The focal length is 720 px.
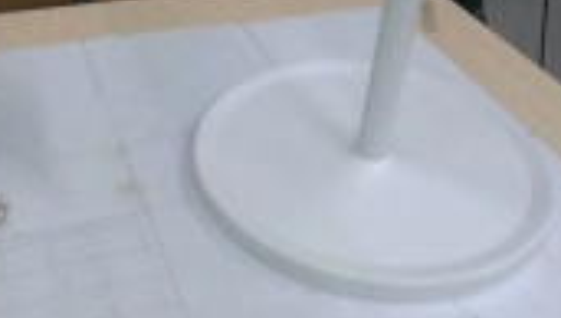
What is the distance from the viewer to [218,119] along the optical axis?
1.450 ft

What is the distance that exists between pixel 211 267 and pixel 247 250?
0.070ft

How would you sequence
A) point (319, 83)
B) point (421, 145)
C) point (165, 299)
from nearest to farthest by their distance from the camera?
1. point (165, 299)
2. point (421, 145)
3. point (319, 83)

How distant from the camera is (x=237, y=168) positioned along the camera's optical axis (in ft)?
1.331

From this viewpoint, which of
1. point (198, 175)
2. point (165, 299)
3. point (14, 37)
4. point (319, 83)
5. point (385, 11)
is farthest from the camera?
point (14, 37)

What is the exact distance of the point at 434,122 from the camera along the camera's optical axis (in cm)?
45.8

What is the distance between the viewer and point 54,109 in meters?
0.455

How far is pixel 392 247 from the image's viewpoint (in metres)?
0.363

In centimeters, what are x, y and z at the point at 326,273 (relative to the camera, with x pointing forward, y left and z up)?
(34.8, -2.1, -5.5)

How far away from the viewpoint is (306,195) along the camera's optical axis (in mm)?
391

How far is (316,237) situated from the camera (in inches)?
14.37

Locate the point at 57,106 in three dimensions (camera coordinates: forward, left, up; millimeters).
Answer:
(457, 146, 35)

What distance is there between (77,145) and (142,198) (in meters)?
0.065

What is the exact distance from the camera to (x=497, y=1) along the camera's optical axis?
2263 millimetres

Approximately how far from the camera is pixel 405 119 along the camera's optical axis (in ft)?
1.502

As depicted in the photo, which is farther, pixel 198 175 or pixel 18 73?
pixel 18 73

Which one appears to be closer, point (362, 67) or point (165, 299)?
point (165, 299)

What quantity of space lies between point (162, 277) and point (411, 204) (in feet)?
0.456

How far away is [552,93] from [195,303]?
1.106 ft

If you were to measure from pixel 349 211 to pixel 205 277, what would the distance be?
85 mm

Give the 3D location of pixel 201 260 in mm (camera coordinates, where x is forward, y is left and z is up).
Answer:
(360, 40, -51)

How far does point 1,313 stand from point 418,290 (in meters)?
0.195
